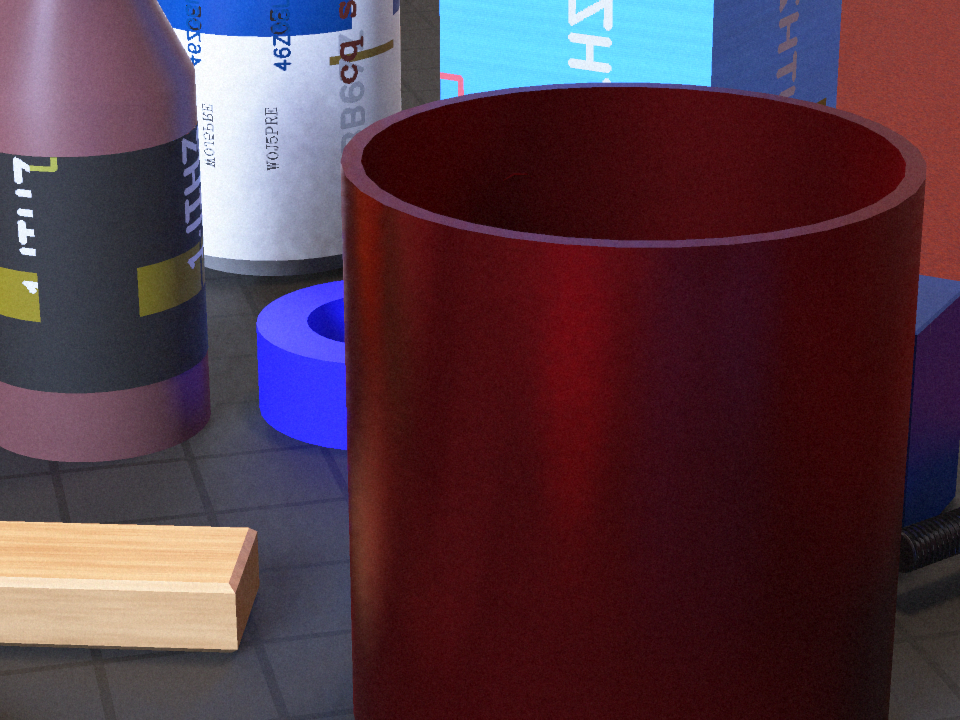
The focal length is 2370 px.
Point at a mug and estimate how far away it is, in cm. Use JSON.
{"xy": [627, 404], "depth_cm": 32.1}
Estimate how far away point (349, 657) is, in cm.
40.1
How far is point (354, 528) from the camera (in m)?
0.363
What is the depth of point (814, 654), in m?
0.344
